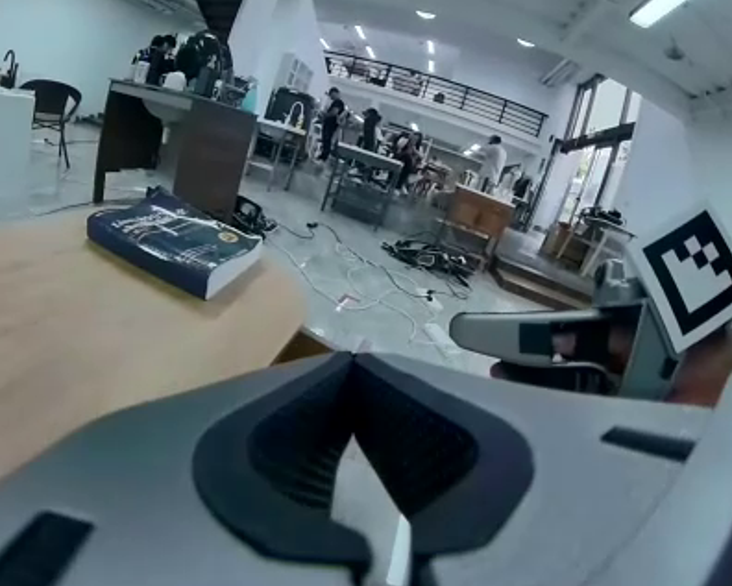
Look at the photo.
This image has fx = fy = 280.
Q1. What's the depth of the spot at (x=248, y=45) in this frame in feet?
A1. 9.0ft.

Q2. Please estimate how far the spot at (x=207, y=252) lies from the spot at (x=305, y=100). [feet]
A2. 11.9ft.

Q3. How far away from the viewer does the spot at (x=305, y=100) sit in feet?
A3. 9.9ft.

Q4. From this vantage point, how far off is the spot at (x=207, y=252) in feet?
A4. 1.3ft.

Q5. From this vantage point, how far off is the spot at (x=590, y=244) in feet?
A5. 11.6ft.

